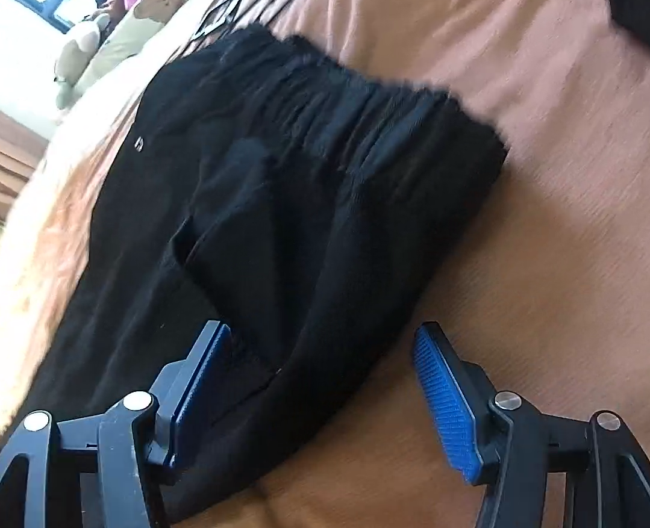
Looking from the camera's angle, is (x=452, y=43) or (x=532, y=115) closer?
(x=532, y=115)

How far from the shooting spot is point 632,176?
10.0 centimetres

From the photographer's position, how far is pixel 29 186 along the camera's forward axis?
1.104m

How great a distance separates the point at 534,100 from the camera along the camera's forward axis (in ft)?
0.439

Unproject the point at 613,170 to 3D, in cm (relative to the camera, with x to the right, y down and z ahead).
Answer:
(10.7, -3.2, 10.6)

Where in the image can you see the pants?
(326, 164)

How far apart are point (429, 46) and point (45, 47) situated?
84.34 inches

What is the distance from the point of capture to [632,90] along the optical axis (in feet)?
0.354

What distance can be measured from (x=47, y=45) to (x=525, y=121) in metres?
2.253

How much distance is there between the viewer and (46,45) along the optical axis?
52.49 inches

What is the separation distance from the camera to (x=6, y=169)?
112.4cm

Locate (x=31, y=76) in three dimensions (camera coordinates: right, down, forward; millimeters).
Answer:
(-1316, -809, 1141)

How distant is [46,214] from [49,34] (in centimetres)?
151.4

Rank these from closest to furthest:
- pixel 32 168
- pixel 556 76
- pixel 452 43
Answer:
pixel 556 76 < pixel 452 43 < pixel 32 168

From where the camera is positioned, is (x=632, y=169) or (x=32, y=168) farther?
(x=32, y=168)

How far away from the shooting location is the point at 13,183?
3.866 ft

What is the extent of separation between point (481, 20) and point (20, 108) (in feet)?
5.552

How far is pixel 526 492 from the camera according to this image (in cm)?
5.2
